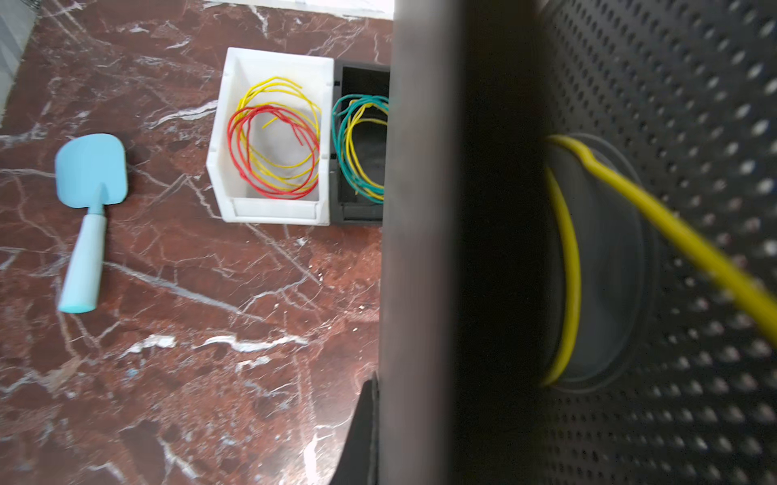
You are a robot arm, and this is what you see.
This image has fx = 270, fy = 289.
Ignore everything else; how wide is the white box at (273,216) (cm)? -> 12cm
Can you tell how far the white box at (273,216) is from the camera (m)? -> 0.32m
